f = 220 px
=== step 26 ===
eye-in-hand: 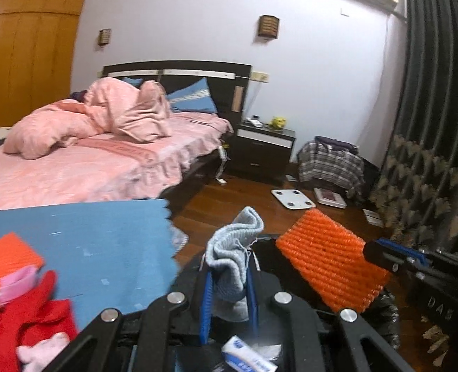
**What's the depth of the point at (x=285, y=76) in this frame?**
1.85 m

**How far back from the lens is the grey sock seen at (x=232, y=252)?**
0.10 m

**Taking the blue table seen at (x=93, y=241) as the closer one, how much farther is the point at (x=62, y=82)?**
2.03 m

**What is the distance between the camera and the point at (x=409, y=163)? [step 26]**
1.23 m

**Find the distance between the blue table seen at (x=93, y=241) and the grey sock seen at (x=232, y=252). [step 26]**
0.32 m

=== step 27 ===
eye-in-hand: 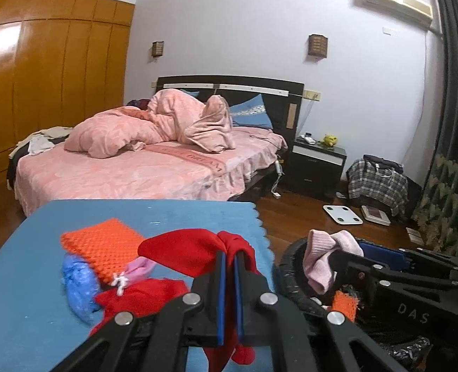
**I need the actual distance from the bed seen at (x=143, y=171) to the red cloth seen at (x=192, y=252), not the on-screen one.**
0.77 m

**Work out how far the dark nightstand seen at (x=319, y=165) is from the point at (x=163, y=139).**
1.28 m

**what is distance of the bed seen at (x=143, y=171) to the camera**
0.82 m

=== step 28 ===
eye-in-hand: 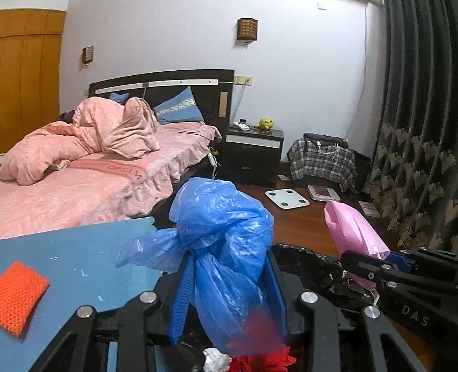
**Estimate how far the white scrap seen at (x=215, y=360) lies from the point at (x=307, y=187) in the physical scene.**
1.82 m

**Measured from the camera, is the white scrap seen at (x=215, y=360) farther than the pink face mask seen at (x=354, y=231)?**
yes

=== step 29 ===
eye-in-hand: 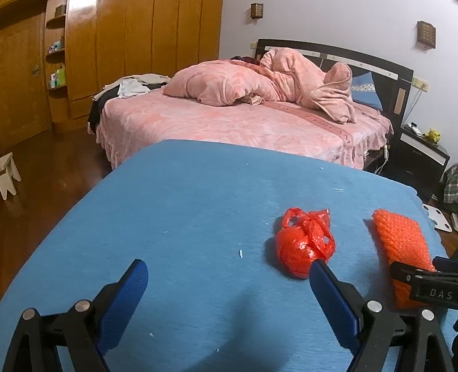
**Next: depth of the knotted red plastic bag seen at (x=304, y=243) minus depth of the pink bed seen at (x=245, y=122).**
-0.55 m

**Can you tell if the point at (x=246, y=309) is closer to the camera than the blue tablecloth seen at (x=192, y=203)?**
yes

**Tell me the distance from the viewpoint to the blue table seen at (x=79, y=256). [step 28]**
0.34 m

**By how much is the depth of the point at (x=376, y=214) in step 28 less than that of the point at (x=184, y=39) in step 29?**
1.06 m

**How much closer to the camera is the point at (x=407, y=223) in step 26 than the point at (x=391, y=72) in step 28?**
0.18 m

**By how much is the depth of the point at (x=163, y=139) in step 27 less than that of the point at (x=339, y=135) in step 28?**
0.61 m

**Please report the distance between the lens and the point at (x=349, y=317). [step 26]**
0.06 m

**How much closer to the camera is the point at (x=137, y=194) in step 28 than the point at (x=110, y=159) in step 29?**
0.21 m

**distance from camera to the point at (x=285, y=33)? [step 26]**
1.68 m

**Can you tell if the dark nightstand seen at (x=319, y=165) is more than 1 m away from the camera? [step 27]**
yes

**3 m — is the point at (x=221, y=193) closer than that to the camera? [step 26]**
yes

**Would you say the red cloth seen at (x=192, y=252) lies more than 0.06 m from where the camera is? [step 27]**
yes

